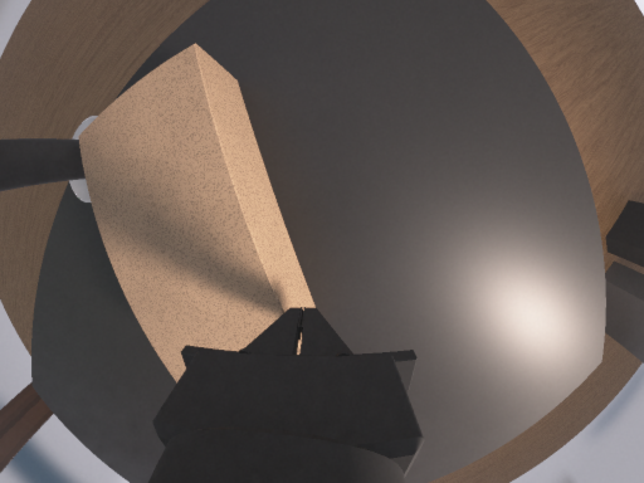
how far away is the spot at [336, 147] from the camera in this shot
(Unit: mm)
Approximately 176 millimetres.
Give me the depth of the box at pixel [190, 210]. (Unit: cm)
Approximately 12.1 centimetres.
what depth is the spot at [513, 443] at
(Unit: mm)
Approximately 1295 millimetres.
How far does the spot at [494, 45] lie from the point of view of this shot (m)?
Approximately 0.141 metres.
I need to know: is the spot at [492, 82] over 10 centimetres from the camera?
Yes.
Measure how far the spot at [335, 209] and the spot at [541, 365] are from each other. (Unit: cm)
Approximately 34.2 centimetres.
